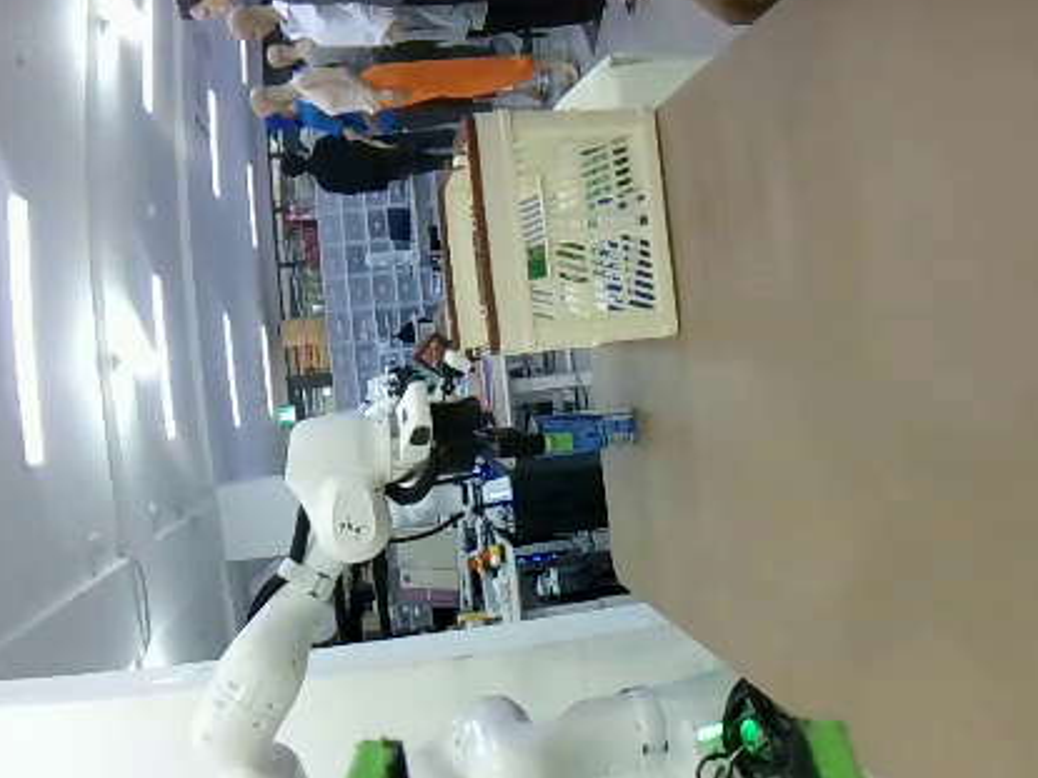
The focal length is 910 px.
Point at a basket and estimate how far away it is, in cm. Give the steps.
Position in the image: (569, 208)
Edges: (544, 114), (568, 345)
Apparent size = √((568 − 544)² + (345 − 114)²) = 232 px
Real size ≈ 23.0 cm
Depth = focal length × real size ÷ apparent size = 910 × 23.0 ÷ 232 = 90.2 cm
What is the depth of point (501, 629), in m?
2.059
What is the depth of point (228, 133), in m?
5.526
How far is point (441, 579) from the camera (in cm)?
340.0
